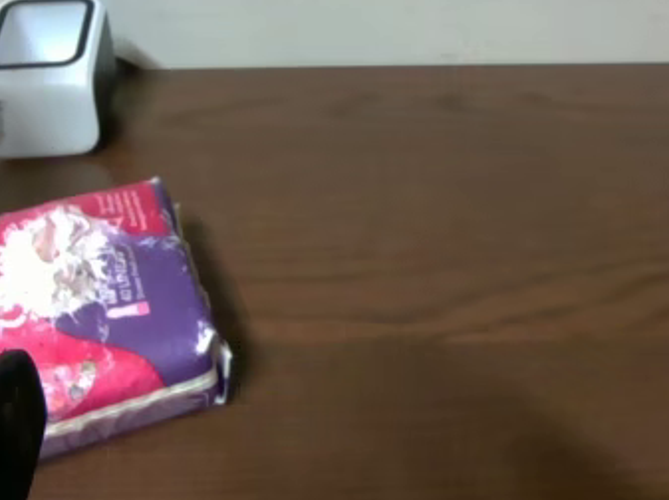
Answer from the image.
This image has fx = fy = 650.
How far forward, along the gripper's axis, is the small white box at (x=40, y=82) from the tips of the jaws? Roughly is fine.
36 cm.

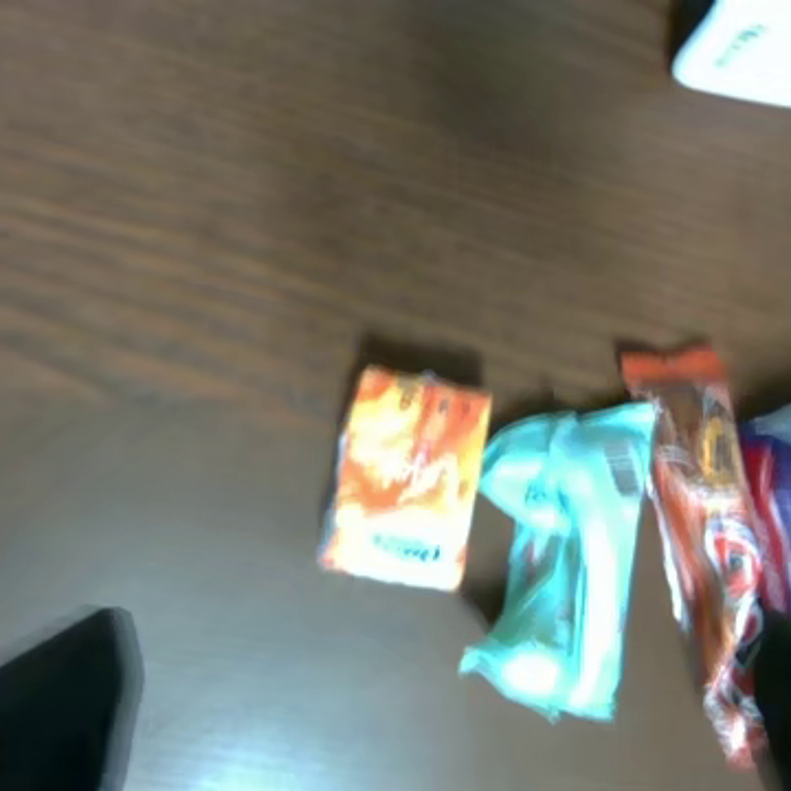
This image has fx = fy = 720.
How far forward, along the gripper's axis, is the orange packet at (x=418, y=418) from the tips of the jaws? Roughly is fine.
16 cm.

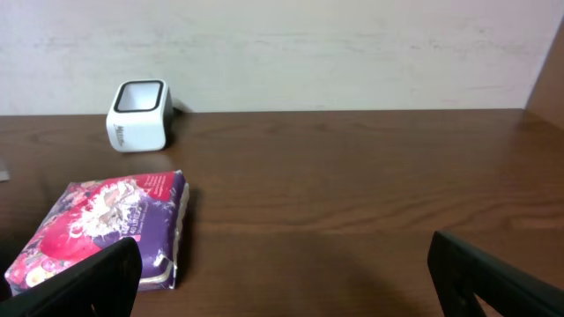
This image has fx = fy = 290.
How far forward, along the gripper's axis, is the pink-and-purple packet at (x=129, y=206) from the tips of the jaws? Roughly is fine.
15 cm.

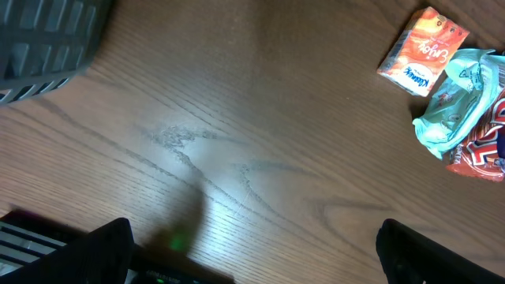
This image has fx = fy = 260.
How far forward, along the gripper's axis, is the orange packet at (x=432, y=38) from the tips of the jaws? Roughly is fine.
20 cm.

